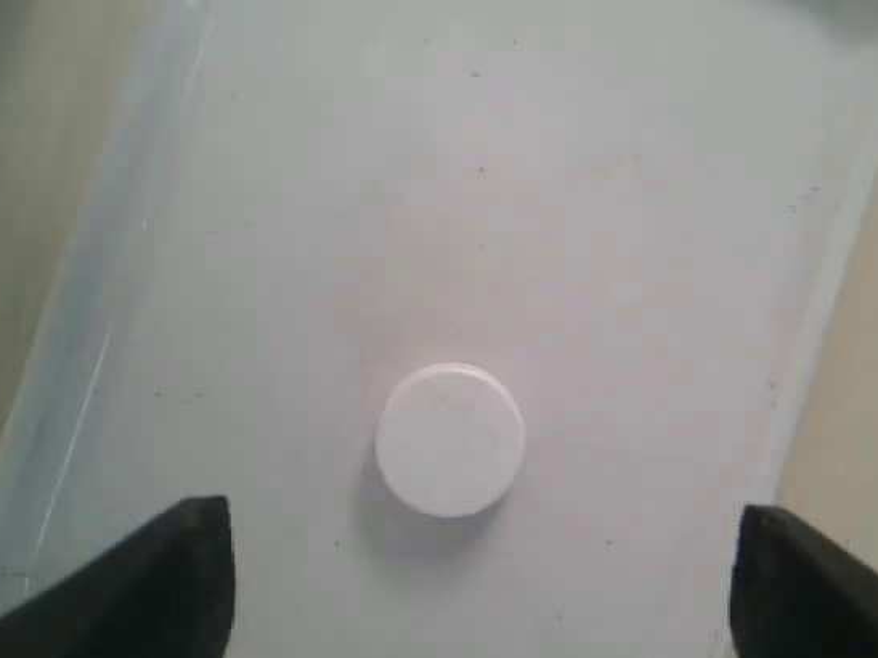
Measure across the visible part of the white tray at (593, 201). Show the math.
True size ≈ 19.9 cm
Edges: (81, 226), (786, 452)
Size in the image = √((786 − 81)² + (452 − 226)²) = 740 px
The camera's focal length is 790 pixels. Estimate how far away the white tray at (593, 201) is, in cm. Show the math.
Depth = focal length × true size ÷ size in the image = 790 × 19.9 ÷ 740 = 21.2 cm
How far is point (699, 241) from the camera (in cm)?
21.9
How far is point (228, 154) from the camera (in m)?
0.210
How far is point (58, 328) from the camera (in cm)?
20.7
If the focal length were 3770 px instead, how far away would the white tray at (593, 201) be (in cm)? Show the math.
Depth = focal length × true size ÷ size in the image = 3770 × 19.9 ÷ 740 = 101.4 cm
